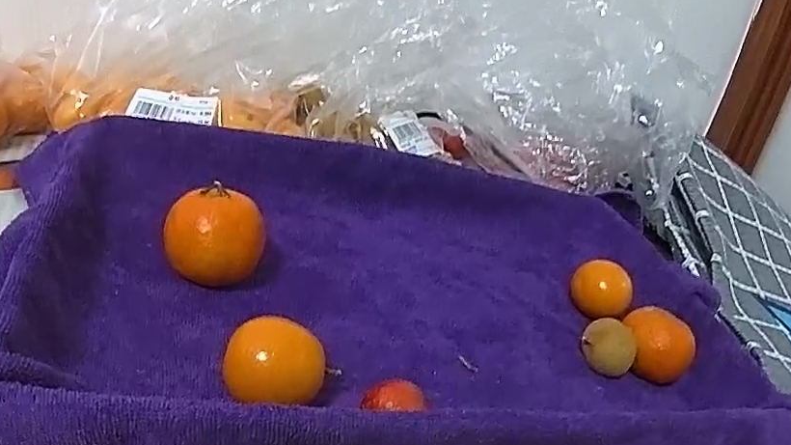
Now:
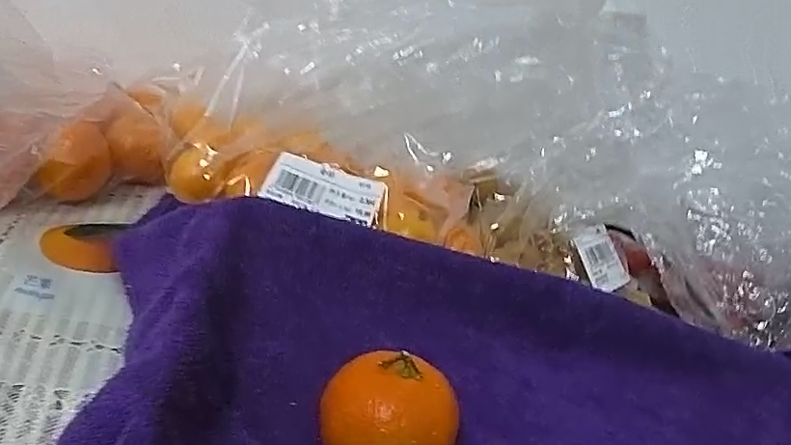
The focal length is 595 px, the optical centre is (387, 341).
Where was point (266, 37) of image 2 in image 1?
[120, 3]
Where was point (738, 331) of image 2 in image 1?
[550, 183]
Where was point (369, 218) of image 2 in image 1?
[207, 122]
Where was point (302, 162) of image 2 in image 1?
[154, 93]
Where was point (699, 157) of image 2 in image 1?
[498, 47]
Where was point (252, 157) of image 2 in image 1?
[115, 95]
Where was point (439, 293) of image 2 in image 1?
[262, 165]
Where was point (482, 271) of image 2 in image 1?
[296, 145]
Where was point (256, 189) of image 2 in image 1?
[118, 113]
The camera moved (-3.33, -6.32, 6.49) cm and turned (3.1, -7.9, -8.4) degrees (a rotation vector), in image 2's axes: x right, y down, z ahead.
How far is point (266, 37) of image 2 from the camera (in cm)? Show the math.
Same point in image 1: (120, 3)
Lens distortion: too large to triangulate
Depth by eye ≈ 28.3 cm
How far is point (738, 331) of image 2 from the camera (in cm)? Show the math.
Same point in image 1: (550, 183)
Lens distortion: too large to triangulate
Depth by eye ≈ 33.2 cm
